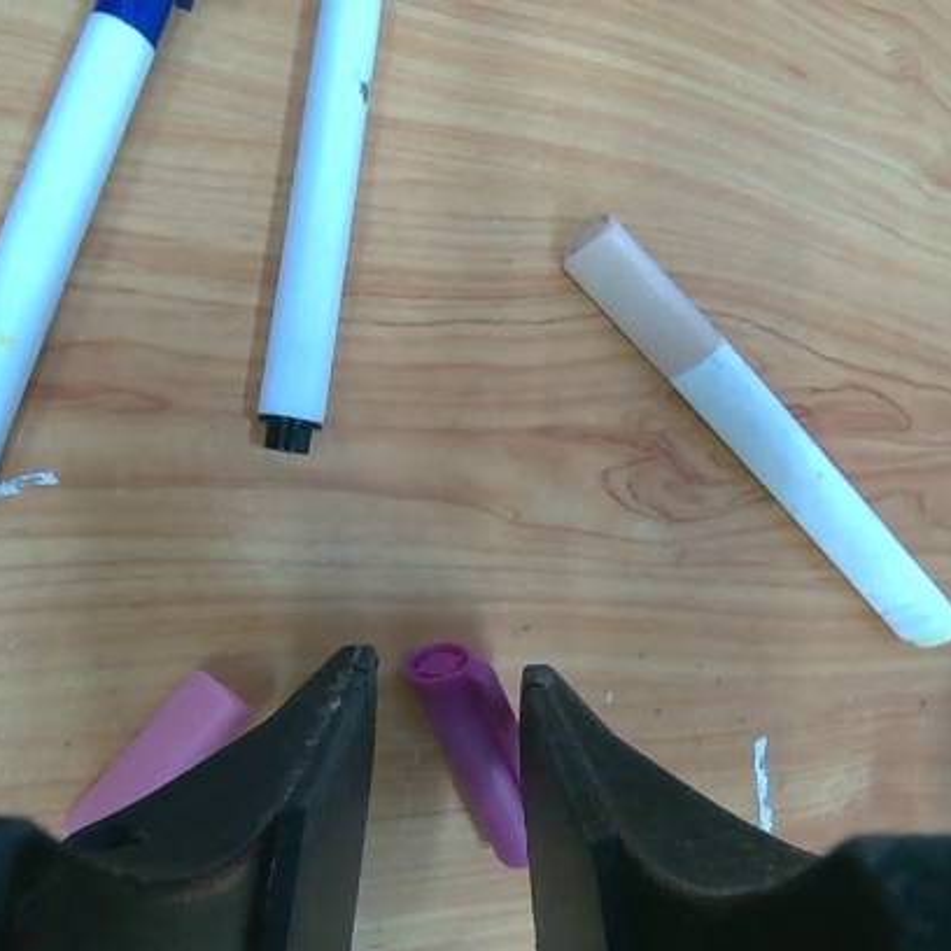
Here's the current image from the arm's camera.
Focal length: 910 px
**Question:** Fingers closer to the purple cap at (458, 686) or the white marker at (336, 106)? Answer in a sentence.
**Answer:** Of the white marker at (336, 106) and the purple cap at (458, 686), the one the claw is nearest to is the purple cap.

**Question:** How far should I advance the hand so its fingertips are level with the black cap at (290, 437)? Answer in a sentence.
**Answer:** The forward distance from the fingertips along the tool axis to the black cap at (290, 437) is 2.1 cm.

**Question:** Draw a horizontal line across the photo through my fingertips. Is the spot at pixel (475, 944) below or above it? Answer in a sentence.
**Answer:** In the photo, the spot at pixel (475, 944) is below the fingertips.

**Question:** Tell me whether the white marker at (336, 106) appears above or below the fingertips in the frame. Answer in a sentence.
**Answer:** The white marker at (336, 106) appears above the fingertips in the frame.

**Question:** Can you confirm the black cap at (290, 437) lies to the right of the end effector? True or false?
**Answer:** False.

